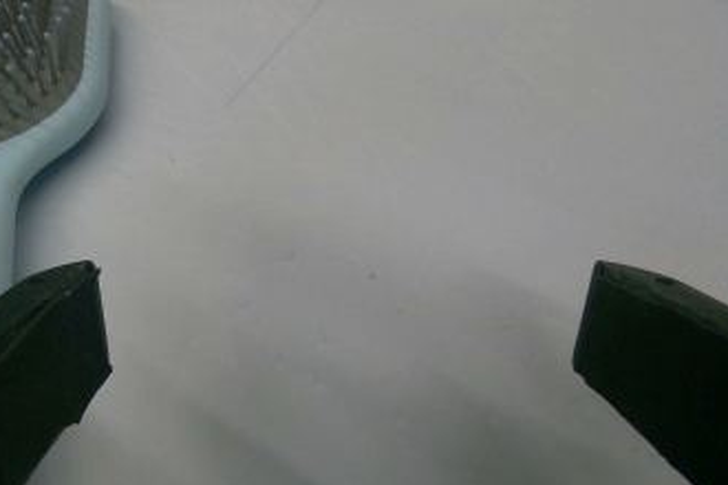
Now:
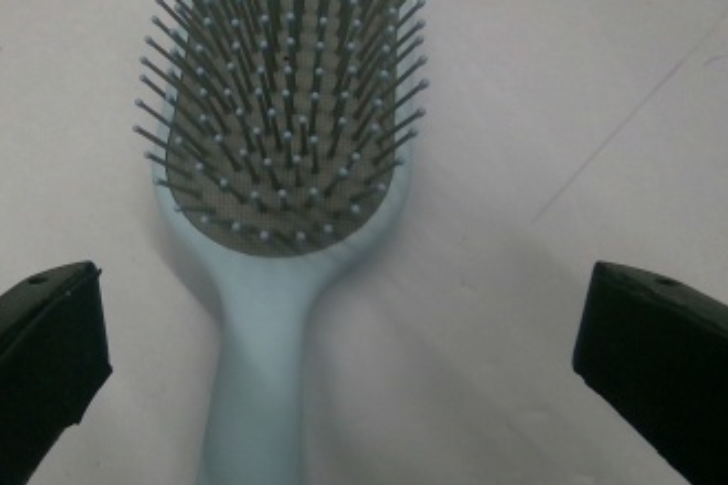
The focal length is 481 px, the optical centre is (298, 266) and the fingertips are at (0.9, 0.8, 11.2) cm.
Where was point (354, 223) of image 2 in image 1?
[48, 109]
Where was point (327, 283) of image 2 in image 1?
[37, 164]
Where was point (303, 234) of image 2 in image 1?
[3, 125]
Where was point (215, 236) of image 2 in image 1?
out of view
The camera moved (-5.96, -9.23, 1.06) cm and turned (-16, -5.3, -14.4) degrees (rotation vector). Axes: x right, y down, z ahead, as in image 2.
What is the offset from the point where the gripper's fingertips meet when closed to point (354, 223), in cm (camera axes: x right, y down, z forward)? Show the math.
Same point in image 1: (48, 109)
Lens distortion: small
Corrected for the turn = (48, 109) rotated by (16, 5.3, 14.4) degrees = (136, -110)
Shift in y = -110 - 223 = -333 px
Pixels from centre = -110 - 266 = -376 px
Depth = (focal length · move down - pixels from centre · move ahead) / shift = (481 · (-9.23) - (-376) · 1.06) / (-333) = (-4439.63 - (-398.56)) / (-333) = -4041.07 / (-333) = 12.1 cm
Right of the camera = (x - centre x) · depth / focal length = (354 - 298) · 12.1 / 481 = 1.4 cm
Down from the camera = (y - centre y) · depth / focal length = (223 - 266) · 12.1 / 481 = -1.1 cm
Offset = (right, down, depth) - fingertips = (1.4, -1.1, 12.1) - (0.9, 0.8, 11.2) = (0.5, -1.9, 0.9) cm
Between the fingers? maybe
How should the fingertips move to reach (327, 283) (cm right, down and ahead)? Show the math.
Same point in image 1: (37, 164)
Lens distortion: small
Corrected for the turn = (37, 164) rotated by (16, 5.3, 14.4) degrees = (117, -44)
Shift in y = -44 - 283 = -327 px
Pixels from centre = -44 - 266 = -310 px
Depth = (focal length · move down - pixels from centre · move ahead) / shift = (481 · (-9.23) - (-310) · 1.06) / (-327) = (-4439.63 - (-328.6)) / (-327) = -4111.03 / (-327) = 12.6 cm
Right of the camera = (x - centre x) · depth / focal length = (327 - 298) · 12.6 / 481 = 0.8 cm
Down from the camera = (y - centre y) · depth / focal length = (283 - 266) · 12.6 / 481 = 0.4 cm
Offset = (right, down, depth) - fingertips = (0.8, 0.4, 12.6) - (0.9, 0.8, 11.2) = (-0.1, -0.4, 1.4) cm
Between the fingers? maybe
